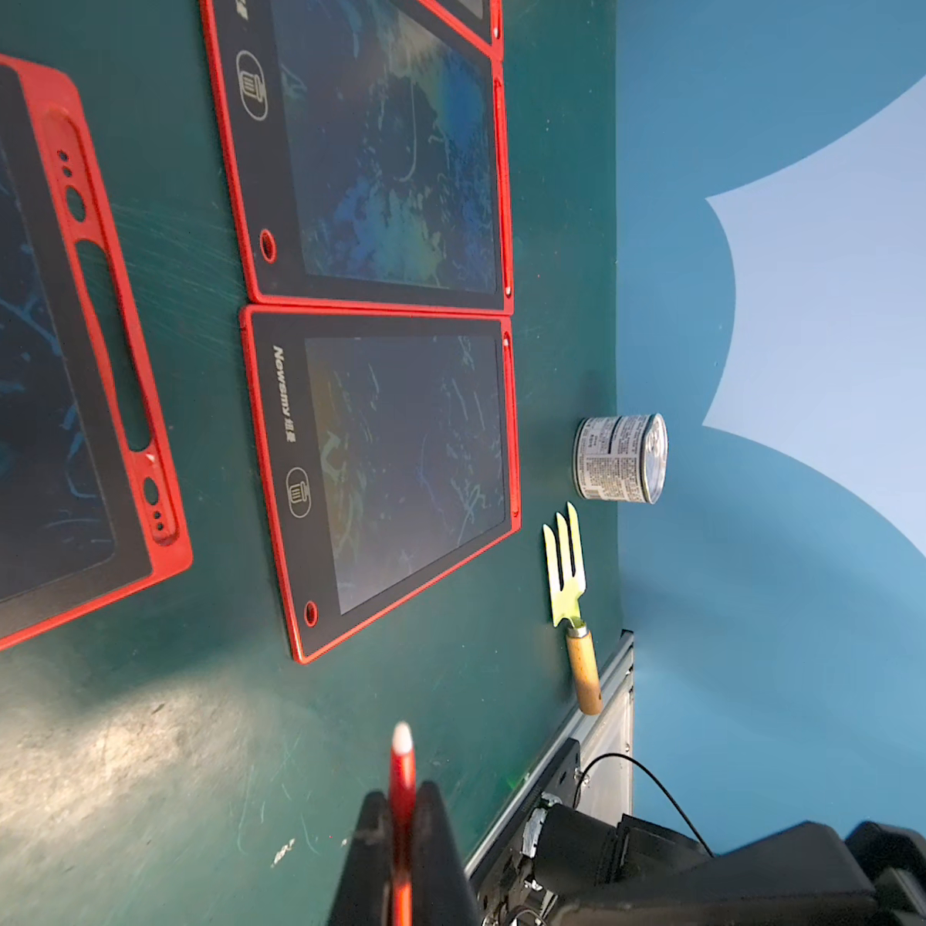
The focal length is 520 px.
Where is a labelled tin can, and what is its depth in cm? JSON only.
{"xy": [620, 445], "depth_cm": 44.2}
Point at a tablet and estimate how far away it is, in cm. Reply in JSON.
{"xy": [383, 393], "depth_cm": 26.3}
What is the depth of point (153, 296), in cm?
17.2
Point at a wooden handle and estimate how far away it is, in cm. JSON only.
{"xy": [579, 644], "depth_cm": 46.7}
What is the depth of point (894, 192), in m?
0.429
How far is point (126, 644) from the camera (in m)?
0.173
